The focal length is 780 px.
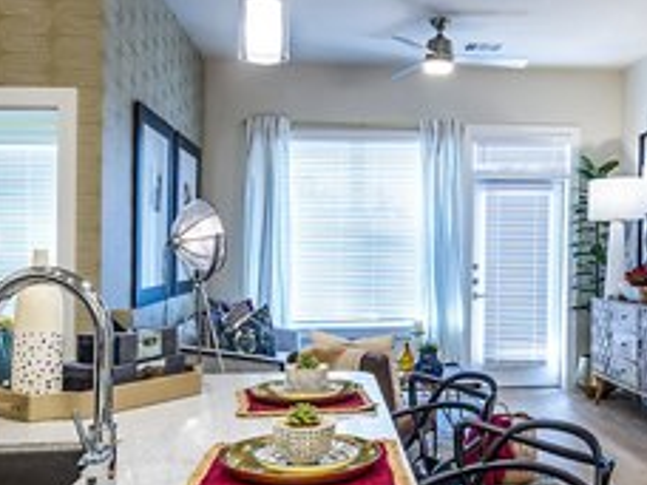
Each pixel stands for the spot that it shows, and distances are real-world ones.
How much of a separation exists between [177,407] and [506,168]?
16.7 feet

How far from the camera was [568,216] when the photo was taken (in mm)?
6555

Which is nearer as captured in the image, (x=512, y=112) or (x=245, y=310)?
(x=245, y=310)

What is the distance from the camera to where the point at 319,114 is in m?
6.64

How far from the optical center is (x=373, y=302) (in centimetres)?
666

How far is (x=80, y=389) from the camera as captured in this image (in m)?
1.94

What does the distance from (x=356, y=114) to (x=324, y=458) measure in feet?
17.7

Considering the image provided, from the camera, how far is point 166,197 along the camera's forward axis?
4.99 m

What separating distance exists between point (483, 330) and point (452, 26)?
2.63 metres

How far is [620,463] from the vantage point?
4255mm

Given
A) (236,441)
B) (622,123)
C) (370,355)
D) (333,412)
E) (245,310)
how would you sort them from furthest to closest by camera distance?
(622,123) > (245,310) > (370,355) > (333,412) > (236,441)

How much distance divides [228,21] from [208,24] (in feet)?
0.54

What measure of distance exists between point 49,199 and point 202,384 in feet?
14.7

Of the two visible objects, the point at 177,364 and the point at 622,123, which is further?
the point at 622,123

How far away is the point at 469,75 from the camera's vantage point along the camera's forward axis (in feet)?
21.7

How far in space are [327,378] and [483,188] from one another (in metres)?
4.67

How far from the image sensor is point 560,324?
659 centimetres

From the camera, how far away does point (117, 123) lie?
3.91m

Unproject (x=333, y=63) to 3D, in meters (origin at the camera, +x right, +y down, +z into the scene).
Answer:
(0.12, -1.47, 6.59)

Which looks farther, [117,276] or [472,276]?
[472,276]

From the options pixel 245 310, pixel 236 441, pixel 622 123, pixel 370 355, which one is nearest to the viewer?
pixel 236 441

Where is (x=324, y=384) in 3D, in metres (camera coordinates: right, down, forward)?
(0.01, 0.40, 2.18)

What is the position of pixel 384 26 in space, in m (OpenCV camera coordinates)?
(0.45, -1.48, 5.45)
